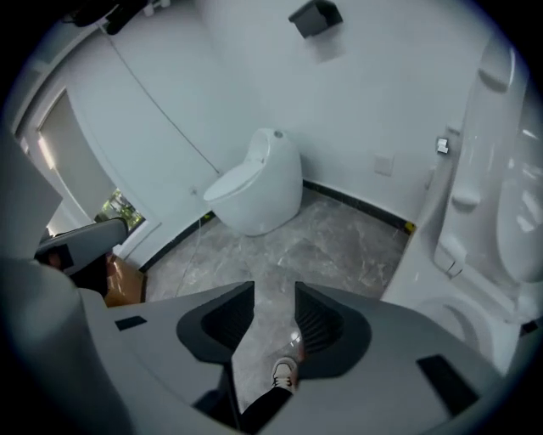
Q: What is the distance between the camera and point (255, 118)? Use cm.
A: 105.7 cm
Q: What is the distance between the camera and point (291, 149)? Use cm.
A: 65.7 cm
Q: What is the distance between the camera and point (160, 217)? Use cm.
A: 112.8 cm
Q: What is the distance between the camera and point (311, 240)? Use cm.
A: 75.0 cm
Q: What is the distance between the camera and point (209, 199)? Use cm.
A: 69.7 cm
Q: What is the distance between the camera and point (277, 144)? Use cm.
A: 61.6 cm
